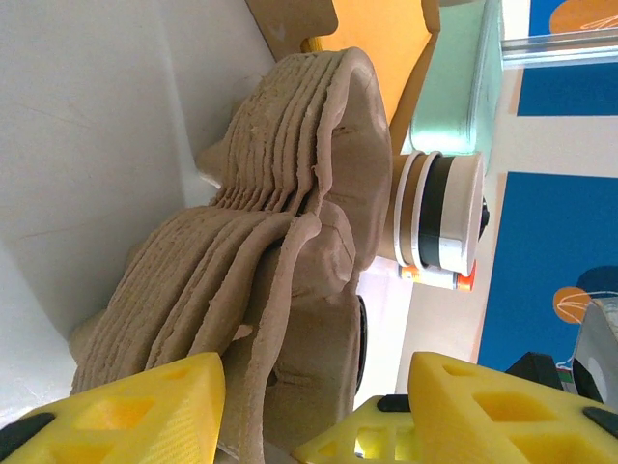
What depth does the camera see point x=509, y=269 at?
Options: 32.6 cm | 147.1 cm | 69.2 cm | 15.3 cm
69.2 cm
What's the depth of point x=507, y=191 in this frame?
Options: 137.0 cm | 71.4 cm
71.4 cm
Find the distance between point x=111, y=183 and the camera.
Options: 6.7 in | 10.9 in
6.7 in
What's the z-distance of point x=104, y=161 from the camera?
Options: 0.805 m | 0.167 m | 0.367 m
0.167 m
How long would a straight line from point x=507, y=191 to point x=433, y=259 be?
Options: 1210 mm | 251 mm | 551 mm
551 mm
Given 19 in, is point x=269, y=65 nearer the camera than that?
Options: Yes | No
Yes
